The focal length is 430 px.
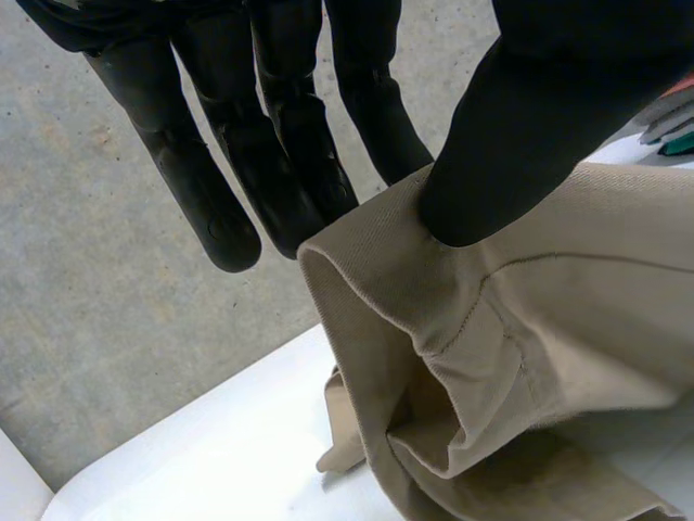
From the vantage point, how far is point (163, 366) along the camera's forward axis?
66.0 centimetres

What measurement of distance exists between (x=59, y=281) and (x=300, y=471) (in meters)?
0.473

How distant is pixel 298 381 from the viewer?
54.3 cm

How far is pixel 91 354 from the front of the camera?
0.628m

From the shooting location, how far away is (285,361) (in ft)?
2.071

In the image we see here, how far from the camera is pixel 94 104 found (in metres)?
0.603

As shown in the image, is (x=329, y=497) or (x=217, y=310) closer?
(x=329, y=497)

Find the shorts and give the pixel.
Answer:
(522, 326)

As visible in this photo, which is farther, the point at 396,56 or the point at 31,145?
the point at 396,56

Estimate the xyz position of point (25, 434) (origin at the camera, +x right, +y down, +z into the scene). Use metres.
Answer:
(-0.466, 0.246, 0.609)

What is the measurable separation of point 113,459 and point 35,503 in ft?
0.328

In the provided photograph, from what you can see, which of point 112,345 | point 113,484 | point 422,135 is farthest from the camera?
point 422,135

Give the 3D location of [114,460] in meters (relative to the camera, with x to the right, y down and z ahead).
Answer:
(-0.333, 0.280, 0.601)

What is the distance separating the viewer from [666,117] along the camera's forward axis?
1.918 feet

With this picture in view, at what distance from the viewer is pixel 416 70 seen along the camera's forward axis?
75.3 cm

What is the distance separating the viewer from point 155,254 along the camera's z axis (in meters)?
0.644

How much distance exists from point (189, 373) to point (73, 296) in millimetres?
203

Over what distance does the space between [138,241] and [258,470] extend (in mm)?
402
